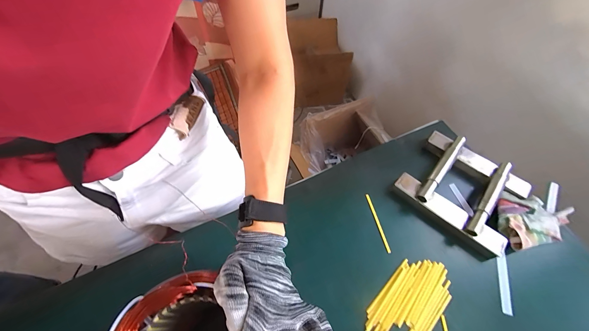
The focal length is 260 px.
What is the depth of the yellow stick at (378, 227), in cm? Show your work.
Endpoints: (366, 193), (389, 253)
Real size ≈ 11.7 cm
Apparent size = √((389 - 366)² + (253 - 193)²) = 64 px
Depth = focal length · real size / apparent size = 260 · 11.7 / 64 = 47.5 cm
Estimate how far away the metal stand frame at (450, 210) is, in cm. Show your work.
Endpoints: (399, 177), (505, 251)
Real size ≈ 24.6 cm
Apparent size = √((505 - 399)² + (251 - 177)²) = 129 px
Depth = focal length · real size / apparent size = 260 · 24.6 / 129 = 49.6 cm
